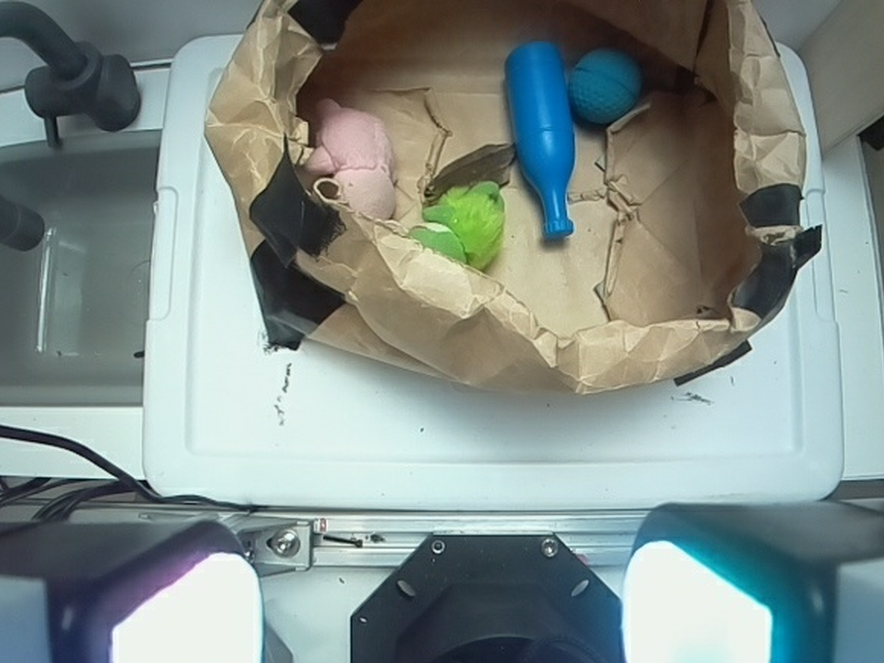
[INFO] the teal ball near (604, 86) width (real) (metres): 0.040
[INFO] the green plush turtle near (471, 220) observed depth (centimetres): 25.8
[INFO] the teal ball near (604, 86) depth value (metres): 0.267
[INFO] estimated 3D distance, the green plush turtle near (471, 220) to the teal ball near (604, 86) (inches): 4.3
